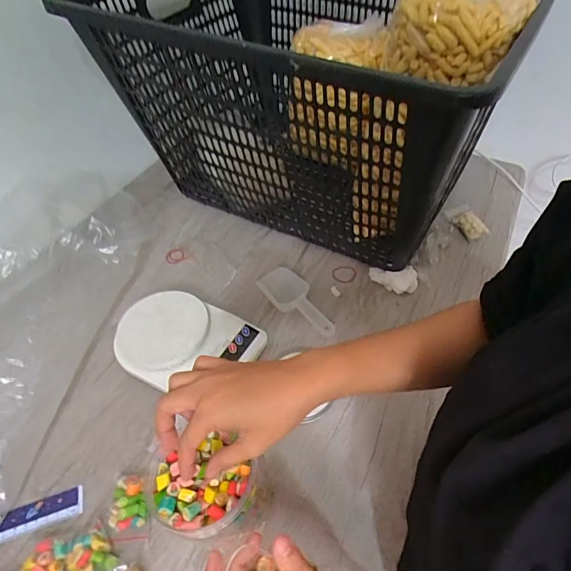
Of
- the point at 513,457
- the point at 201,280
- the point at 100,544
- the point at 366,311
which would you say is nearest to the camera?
the point at 513,457

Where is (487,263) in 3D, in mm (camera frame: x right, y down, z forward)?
(337, -36, 632)

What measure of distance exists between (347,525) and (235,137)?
475 millimetres

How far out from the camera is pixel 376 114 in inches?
15.62

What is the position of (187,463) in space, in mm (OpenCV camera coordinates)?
(-72, 135, 315)

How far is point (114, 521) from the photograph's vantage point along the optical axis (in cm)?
42.8

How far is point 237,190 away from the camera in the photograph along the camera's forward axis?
2.101ft

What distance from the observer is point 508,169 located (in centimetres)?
75.5

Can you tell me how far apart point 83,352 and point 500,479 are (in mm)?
507

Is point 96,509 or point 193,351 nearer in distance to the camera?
point 96,509

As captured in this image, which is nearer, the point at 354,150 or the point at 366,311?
the point at 354,150

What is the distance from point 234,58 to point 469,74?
25.6 cm

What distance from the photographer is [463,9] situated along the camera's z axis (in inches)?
15.59

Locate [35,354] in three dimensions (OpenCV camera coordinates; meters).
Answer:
(-0.277, 0.079, 0.496)

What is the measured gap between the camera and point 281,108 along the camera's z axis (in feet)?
1.491

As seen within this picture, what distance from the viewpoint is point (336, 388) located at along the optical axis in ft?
0.976

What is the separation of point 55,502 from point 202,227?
1.425ft

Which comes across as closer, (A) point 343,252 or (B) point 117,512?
(B) point 117,512

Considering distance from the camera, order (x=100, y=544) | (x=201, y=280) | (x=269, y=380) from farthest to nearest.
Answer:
1. (x=201, y=280)
2. (x=100, y=544)
3. (x=269, y=380)

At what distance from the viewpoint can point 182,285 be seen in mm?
645

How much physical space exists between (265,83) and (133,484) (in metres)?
0.444

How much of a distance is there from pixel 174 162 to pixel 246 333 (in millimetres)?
318

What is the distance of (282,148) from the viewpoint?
19.97 inches
